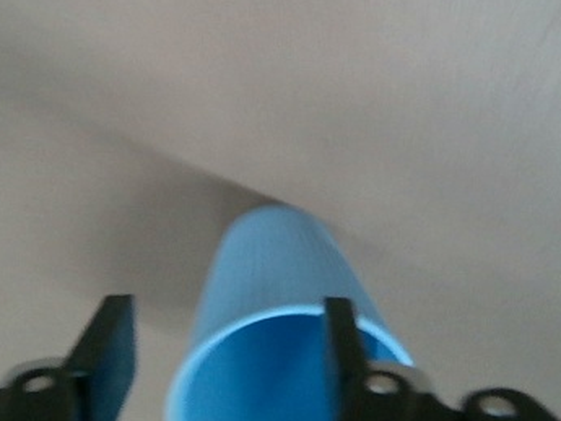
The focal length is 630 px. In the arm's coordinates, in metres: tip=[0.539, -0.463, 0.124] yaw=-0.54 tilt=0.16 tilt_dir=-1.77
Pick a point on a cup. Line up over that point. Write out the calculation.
Cup: at (247, 403)
Going straight down, the gripper lands at: (226, 185)
Offset right in the image ≈ 0.006 m
Offset up in the image ≈ -0.064 m
Image right, in the arm's axes = (cos(yaw), sin(yaw)) = (cos(-0.54), sin(-0.54)) = (0.858, -0.514)
Image up, in the arm's axes = (-sin(yaw), cos(yaw)) = (0.514, 0.858)
Move = offset right * image right + offset up * image up = 0.006 * (0.858, -0.514) + (-0.064) * (0.514, 0.858) = (-0.028, -0.058) m
Target = tip + move = (0.539, -0.463) + (-0.028, -0.058) = (0.511, -0.521) m
Length of the move = sqrt((-0.028)^2 + (-0.058)^2) = 0.064 m
Already lined up (within 0.02 m)? 0.064 >= 0.02, so no
